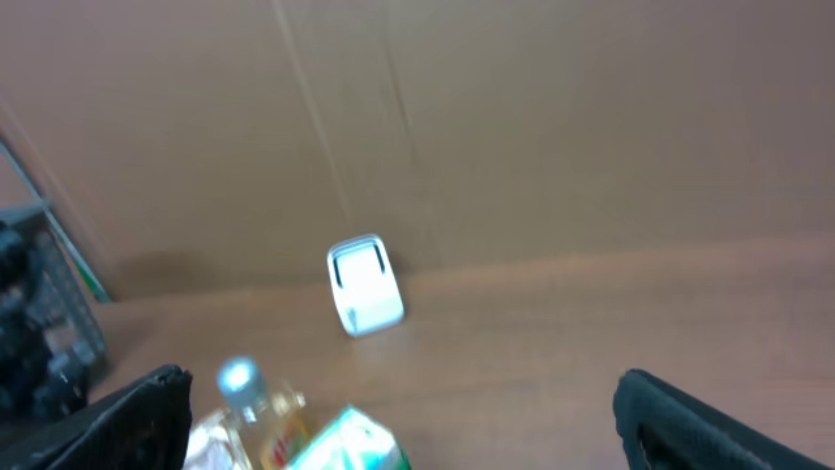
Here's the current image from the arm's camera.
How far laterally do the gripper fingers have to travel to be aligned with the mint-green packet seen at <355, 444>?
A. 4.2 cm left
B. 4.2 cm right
A.
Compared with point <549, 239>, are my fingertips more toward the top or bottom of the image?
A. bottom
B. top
A.
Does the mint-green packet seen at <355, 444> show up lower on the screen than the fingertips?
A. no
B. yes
B.
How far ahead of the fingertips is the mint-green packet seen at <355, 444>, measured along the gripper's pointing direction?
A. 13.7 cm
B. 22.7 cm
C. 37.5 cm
A.
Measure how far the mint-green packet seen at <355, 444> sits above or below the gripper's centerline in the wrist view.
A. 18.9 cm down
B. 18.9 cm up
A.
